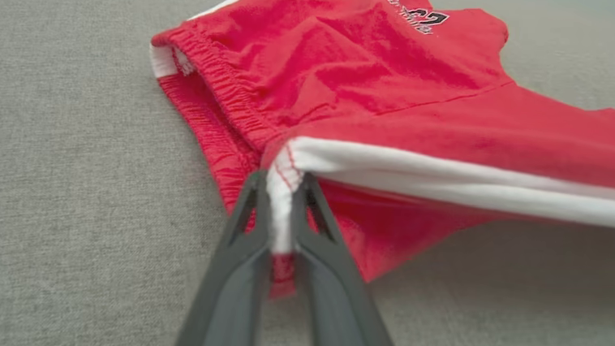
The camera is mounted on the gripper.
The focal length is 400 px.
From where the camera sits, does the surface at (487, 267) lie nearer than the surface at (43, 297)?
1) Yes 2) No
2
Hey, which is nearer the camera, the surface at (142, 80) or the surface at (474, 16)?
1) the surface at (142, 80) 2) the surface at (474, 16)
1
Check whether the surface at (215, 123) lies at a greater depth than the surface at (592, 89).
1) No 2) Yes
1
